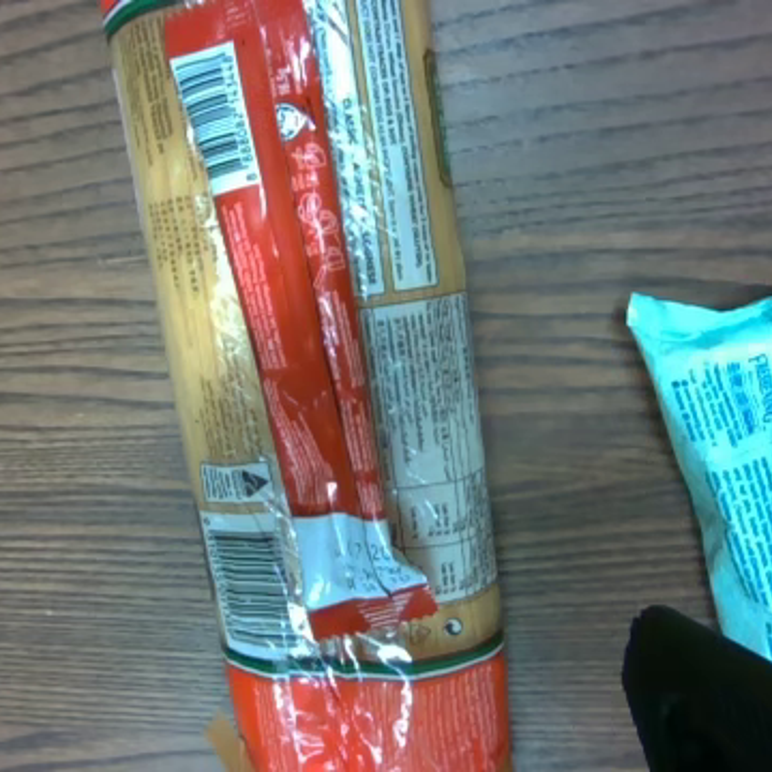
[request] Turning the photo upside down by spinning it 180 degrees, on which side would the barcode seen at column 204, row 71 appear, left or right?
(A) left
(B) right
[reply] (B)
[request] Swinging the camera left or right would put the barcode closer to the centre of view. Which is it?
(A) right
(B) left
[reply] (B)
